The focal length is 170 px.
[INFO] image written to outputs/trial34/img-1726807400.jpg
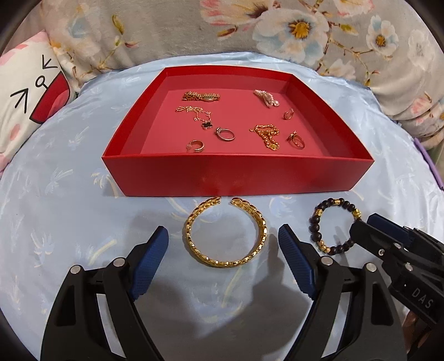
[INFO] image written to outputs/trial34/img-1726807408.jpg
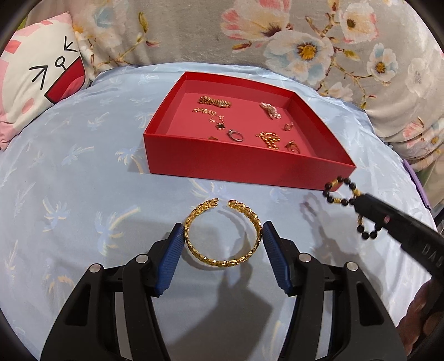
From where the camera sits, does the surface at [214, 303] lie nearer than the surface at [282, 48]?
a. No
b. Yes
b
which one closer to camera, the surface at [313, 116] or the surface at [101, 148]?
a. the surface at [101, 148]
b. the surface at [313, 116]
a
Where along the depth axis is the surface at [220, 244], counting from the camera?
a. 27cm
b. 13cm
b
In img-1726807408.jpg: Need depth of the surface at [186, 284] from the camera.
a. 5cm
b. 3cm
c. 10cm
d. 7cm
c
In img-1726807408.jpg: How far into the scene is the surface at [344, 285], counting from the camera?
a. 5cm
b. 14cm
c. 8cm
a
